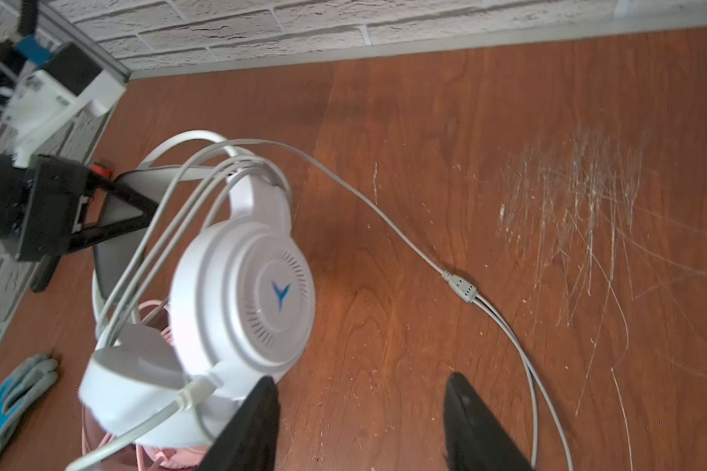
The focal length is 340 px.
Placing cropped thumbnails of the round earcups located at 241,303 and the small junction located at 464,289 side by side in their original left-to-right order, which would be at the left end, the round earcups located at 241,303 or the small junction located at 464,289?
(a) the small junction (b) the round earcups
b
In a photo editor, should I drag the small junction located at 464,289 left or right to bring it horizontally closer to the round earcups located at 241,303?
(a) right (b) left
b
